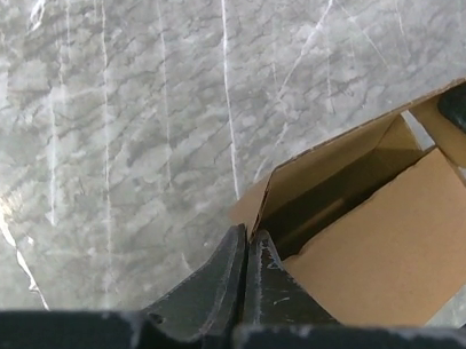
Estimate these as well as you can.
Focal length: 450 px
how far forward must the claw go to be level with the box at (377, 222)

1.1 inches.

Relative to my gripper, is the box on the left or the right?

Right.

